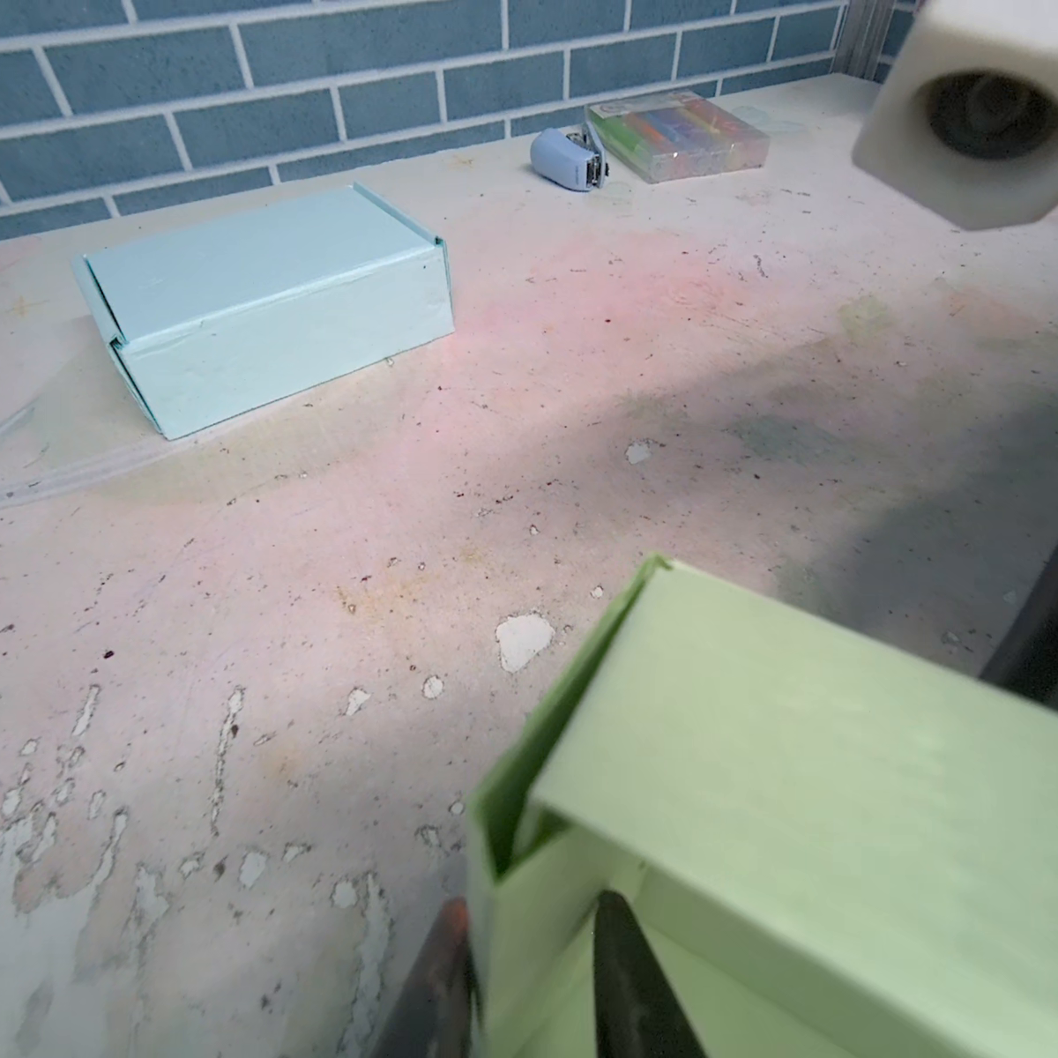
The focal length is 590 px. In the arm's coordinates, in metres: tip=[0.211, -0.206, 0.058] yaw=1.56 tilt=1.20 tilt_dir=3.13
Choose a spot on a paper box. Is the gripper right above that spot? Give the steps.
Paper box: at (912, 868)
Spot straight below the gripper: (523, 922)
Gap right in the picture ~ 0.037 m
Gap up in the picture ~ -0.007 m (as if seen from straight overhead; perspective puts the point's pixel above the landing spot)
Picture right, in the arm's axes = (cos(yaw), sin(yaw)) = (cos(1.56), sin(1.56)) = (0.011, 1.000)
Picture up, in the arm's axes = (-sin(yaw), cos(yaw)) = (-1.000, 0.011)
Move = gap right * picture right + gap up * picture up = 0.037 * (0.011, 1.000) + (-0.007) * (-1.000, 0.011) = (0.007, 0.037) m
New position = tip + move = (0.211, -0.206) + (0.007, 0.037) = (0.218, -0.169) m
Distance to move = sqrt(0.007**2 + 0.037**2) = 0.038 m
Lined up (within 0.02 m)? 0.038 >= 0.02, so no
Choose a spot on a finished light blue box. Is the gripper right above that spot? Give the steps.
Finished light blue box: at (248, 306)
Spot straight below the gripper: (523, 922)
Gap right in the picture ~ -0.118 m
Gap up in the picture ~ 0.230 m
Picture right, in the arm's axes = (cos(yaw), sin(yaw)) = (cos(1.56), sin(1.56)) = (0.011, 1.000)
Picture up, in the arm's axes = (-sin(yaw), cos(yaw)) = (-1.000, 0.011)
Move = gap right * picture right + gap up * picture up = -0.118 * (0.011, 1.000) + 0.230 * (-1.000, 0.011) = (-0.231, -0.115) m
New position = tip + move = (0.211, -0.206) + (-0.231, -0.115) = (-0.020, -0.321) m
Distance to move = sqrt((-0.231)**2 + (-0.115)**2) = 0.258 m
Lined up (within 0.02 m)? 0.258 >= 0.02, so no
